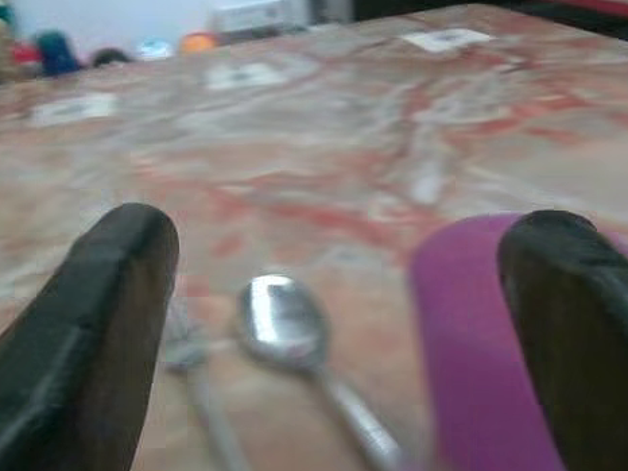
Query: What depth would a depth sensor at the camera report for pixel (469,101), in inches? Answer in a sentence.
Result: In this image, the depth of pixel (469,101) is roughly 20.9 inches.
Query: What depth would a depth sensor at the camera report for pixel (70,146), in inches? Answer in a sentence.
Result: In this image, the depth of pixel (70,146) is roughly 21.7 inches.
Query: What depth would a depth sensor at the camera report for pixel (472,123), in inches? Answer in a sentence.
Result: In this image, the depth of pixel (472,123) is roughly 19.0 inches.
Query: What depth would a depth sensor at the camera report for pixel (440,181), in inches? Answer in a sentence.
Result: In this image, the depth of pixel (440,181) is roughly 15.6 inches.
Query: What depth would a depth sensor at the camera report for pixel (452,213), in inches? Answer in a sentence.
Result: In this image, the depth of pixel (452,213) is roughly 14.1 inches.
